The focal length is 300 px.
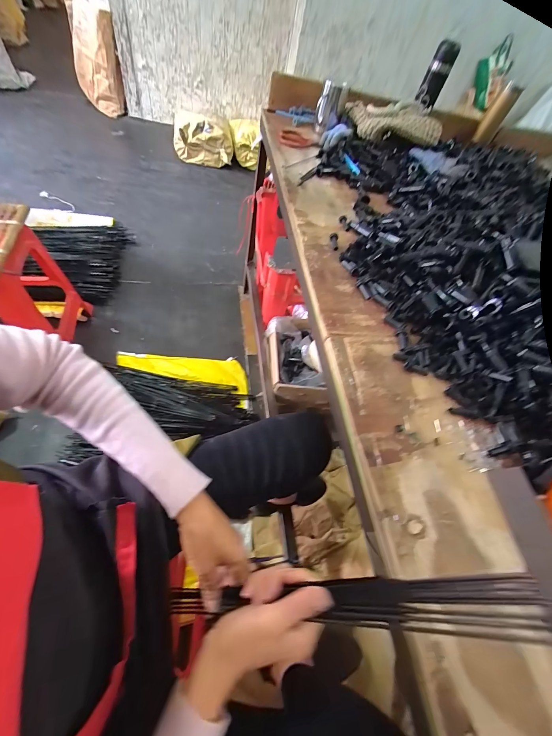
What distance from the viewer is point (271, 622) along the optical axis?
0.864 ft

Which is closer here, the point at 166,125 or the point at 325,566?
the point at 325,566

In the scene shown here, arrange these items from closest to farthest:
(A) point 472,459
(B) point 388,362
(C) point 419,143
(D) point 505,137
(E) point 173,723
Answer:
(E) point 173,723 < (A) point 472,459 < (B) point 388,362 < (C) point 419,143 < (D) point 505,137

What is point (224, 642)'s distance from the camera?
26.9 cm

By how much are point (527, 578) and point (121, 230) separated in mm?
1821

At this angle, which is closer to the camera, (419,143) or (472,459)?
(472,459)

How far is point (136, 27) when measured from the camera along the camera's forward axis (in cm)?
177.6

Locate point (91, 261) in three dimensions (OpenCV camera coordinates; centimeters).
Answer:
(-82.5, -47.8, 133.2)

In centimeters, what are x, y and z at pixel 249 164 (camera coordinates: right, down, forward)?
(-18.1, -138.5, 202.7)

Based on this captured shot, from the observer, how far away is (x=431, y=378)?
18.27 inches

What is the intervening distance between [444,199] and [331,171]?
0.278m

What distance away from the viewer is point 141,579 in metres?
0.412

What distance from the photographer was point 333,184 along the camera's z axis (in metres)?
0.738

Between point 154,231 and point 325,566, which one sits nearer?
point 325,566

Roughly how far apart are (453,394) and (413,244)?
30.9cm

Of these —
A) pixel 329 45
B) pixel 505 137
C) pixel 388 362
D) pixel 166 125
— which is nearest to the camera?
pixel 388 362

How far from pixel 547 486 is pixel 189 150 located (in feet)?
7.721

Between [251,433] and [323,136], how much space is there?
86.1 centimetres

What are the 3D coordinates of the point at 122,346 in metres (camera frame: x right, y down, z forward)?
(-0.617, -0.085, 1.201)

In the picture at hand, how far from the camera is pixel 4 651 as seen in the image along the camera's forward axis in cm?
17.4

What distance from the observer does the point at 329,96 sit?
2.720ft

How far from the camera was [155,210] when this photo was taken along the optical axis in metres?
1.604

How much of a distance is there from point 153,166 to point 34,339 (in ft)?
6.477
